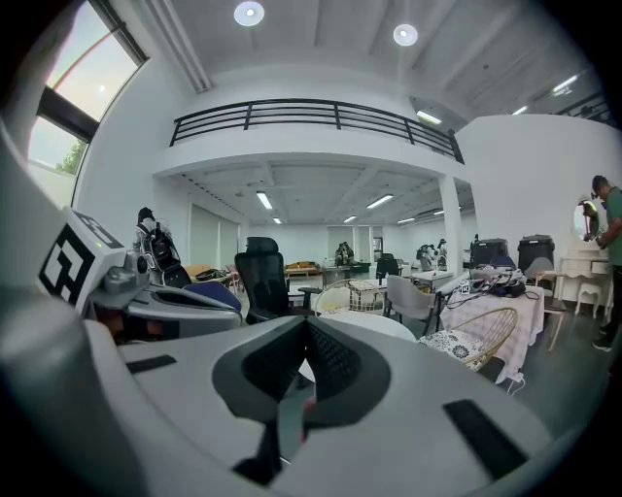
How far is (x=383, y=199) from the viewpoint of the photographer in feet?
11.704

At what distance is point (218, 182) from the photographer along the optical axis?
9.856ft

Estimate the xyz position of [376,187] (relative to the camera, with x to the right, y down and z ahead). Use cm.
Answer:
(179.6, -157.4, 359.9)

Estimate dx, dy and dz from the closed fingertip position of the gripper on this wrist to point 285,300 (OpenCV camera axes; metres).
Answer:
(-0.233, 0.478, 1.267)

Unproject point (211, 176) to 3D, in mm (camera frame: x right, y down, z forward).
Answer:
(-2125, -1517, 2651)

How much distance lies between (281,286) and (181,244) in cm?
288.5

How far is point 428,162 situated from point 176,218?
507.6 centimetres

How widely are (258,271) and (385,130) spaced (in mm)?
3207

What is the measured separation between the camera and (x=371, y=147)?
191.1 cm

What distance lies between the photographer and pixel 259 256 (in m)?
1.291

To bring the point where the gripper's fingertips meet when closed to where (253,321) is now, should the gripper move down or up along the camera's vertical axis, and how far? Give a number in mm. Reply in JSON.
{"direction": "down", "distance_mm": 507}

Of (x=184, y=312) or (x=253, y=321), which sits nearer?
(x=184, y=312)

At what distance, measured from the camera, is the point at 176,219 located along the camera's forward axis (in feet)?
8.061

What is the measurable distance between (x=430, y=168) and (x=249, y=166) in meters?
3.348

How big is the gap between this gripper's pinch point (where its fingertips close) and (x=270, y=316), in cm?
82.4

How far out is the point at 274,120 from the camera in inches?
78.35

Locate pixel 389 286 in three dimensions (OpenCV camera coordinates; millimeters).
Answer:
(731, 375, 1231)

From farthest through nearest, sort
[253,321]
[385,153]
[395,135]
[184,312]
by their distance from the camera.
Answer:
[395,135] > [385,153] > [253,321] > [184,312]

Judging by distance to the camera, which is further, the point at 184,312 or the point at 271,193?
the point at 271,193

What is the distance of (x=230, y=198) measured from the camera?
13.238 feet

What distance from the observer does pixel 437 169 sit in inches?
80.18

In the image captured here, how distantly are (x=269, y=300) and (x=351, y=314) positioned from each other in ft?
2.522

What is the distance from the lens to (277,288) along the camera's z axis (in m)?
1.341

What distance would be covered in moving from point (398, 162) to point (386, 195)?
4.916 feet

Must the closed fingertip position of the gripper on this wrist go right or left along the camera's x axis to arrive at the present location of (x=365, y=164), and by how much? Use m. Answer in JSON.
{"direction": "right", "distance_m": 1.082}

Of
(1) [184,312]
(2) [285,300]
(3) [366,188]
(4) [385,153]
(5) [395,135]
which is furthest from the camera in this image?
(3) [366,188]

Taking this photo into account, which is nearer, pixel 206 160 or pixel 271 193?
pixel 206 160
